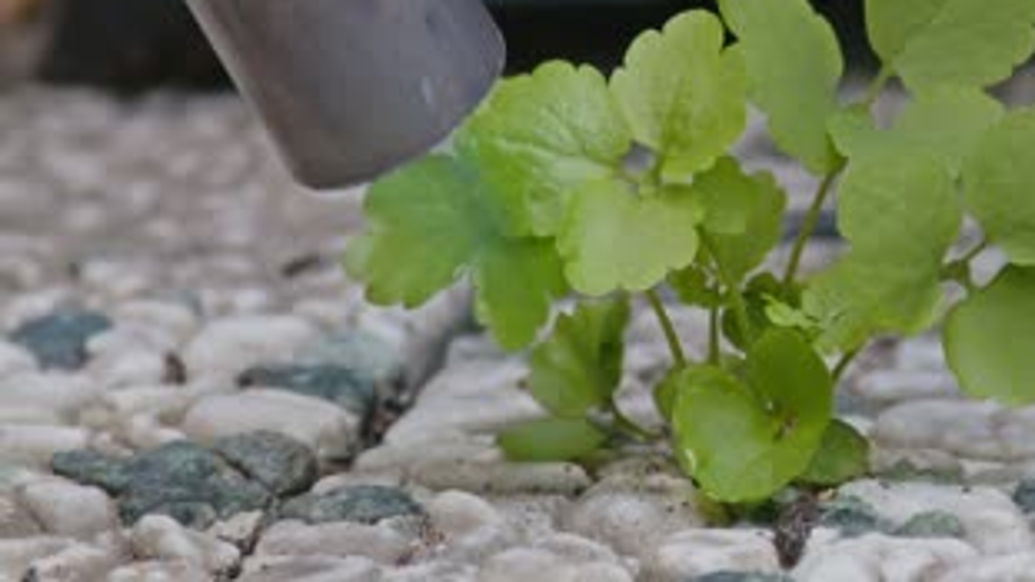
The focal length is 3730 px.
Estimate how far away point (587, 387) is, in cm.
46.9
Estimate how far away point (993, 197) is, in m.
0.442
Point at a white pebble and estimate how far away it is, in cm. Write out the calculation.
Pixel: (274, 417)
Endpoints: (191, 410), (354, 427)
Size in pixels = √((354 - 191)² + (427 - 410)²) = 164 px
Real size ≈ 2.2 cm
Depth = focal length × real size / size in pixels = 3730 × 2.2 / 164 = 50.0 cm
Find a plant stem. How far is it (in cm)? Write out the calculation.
Pixel: (810, 224)
Endpoints: (783, 284), (836, 167)
Size in pixels = √((836 - 783)² + (284 - 167)²) = 128 px
Real size ≈ 1.6 cm
Depth = focal length × real size / size in pixels = 3730 × 1.6 / 128 = 46.6 cm
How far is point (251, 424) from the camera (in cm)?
49.2
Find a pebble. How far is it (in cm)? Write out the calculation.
Pixel: (946, 513)
Endpoints: (840, 490), (1030, 530)
Size in pixels = √((1030 - 840)² + (530 - 490)²) = 194 px
Real size ≈ 2.3 cm
Depth = focal length × real size / size in pixels = 3730 × 2.3 / 194 = 44.2 cm
